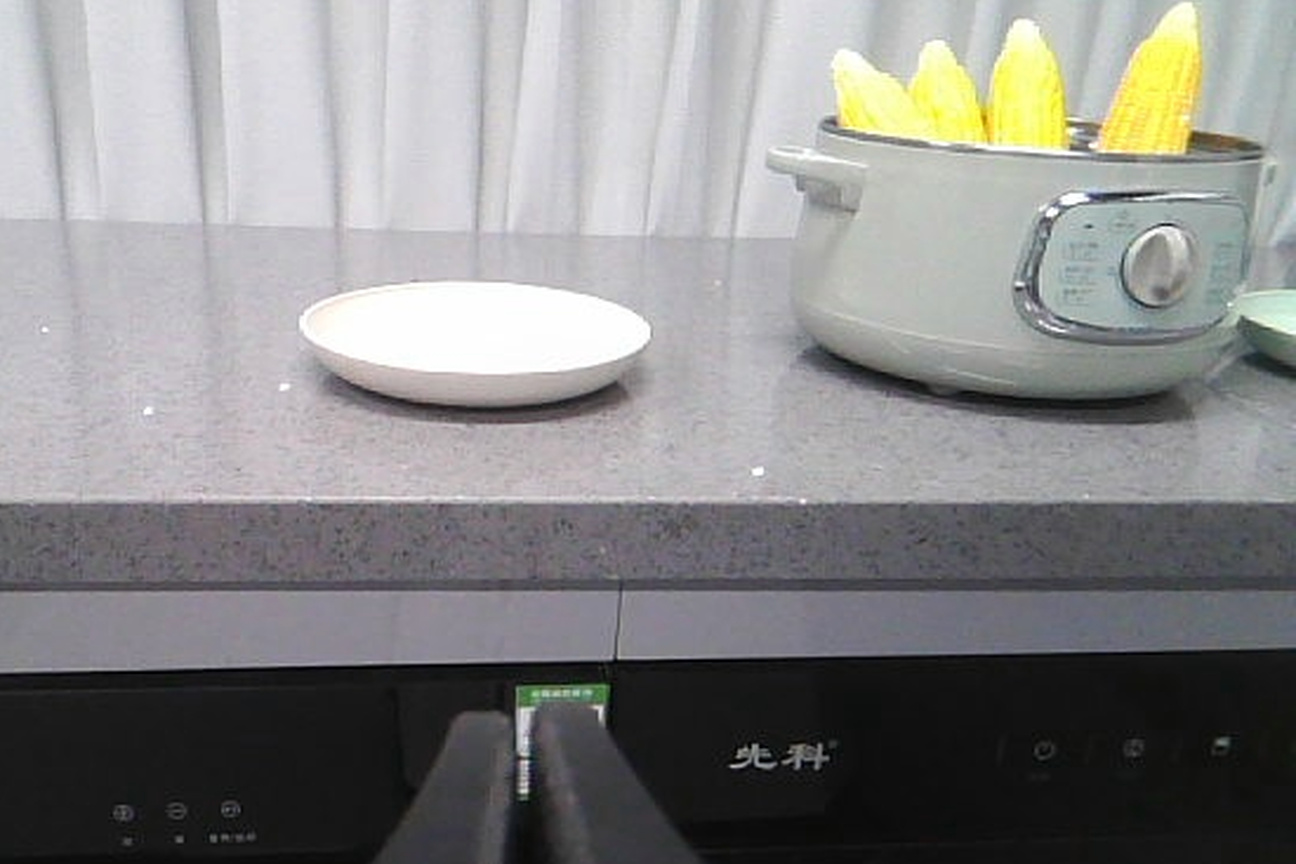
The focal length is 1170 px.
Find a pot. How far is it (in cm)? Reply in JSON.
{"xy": [979, 269], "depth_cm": 60.3}
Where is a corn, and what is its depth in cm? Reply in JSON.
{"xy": [1162, 81], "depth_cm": 69.0}
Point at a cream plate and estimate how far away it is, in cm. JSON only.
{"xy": [434, 342], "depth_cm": 70.6}
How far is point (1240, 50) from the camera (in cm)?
109.3
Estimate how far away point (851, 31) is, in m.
1.05
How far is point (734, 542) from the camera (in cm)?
52.0
